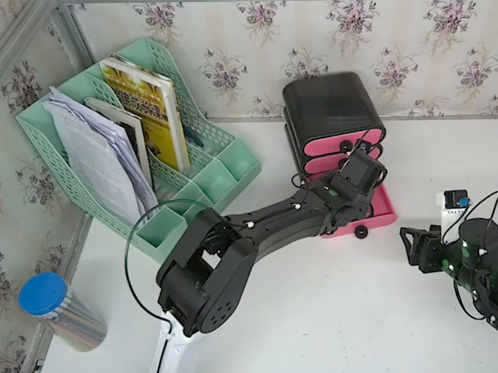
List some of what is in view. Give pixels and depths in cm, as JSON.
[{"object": "white paper stack", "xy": [126, 190], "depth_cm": 88.2}, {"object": "yellow book", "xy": [146, 94], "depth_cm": 94.1}]
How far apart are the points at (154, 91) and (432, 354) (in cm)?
75.6
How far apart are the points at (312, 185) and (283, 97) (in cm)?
41.0
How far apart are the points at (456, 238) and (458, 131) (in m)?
0.612
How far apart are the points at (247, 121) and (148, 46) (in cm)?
33.6
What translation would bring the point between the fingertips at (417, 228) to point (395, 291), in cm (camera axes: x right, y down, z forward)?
-3.0, 13.9, 6.5
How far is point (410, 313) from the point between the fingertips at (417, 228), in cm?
17.7
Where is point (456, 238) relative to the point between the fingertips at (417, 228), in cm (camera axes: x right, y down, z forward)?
1.6, -1.4, -18.4
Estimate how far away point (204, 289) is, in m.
0.527
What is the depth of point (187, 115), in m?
1.151
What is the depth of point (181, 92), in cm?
108.2
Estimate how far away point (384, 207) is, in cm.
102.7
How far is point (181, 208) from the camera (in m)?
0.969
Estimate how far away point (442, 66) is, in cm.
115.5
